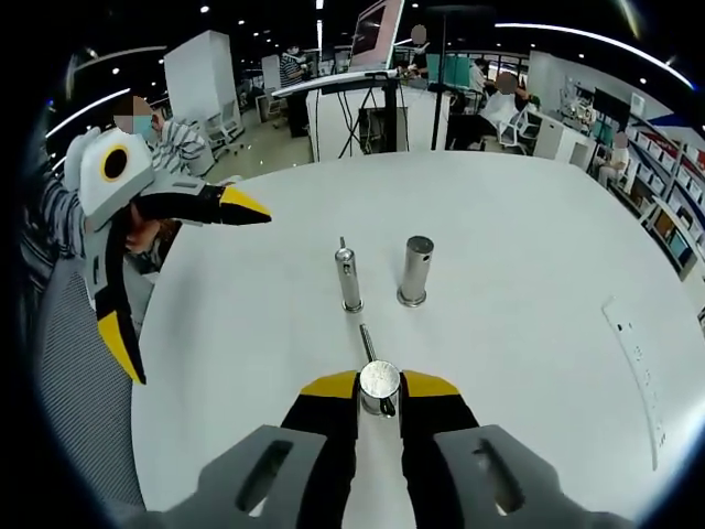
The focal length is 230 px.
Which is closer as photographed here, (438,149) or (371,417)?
(371,417)

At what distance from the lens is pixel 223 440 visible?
0.120 metres

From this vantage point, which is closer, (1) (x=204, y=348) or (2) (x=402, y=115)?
(1) (x=204, y=348)

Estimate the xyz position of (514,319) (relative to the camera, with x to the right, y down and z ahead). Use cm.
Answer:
(14.3, 4.8, 18.8)

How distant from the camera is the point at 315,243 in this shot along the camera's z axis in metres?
0.264

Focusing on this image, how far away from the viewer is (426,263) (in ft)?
0.552

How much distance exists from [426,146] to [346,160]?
1649 mm

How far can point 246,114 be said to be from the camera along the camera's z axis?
3487 mm

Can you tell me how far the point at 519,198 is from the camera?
333 mm

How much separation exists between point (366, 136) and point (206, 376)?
7.663ft

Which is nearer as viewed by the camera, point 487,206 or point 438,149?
point 487,206

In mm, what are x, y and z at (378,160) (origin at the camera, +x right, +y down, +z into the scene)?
(23, -213, 420)

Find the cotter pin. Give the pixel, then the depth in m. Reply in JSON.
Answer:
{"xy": [366, 343], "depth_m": 0.177}

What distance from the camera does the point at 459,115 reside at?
1.702m

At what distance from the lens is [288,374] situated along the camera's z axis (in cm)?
16.4

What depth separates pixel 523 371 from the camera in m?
0.152

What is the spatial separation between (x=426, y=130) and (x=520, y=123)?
1.921 metres

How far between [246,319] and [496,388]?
0.753 feet
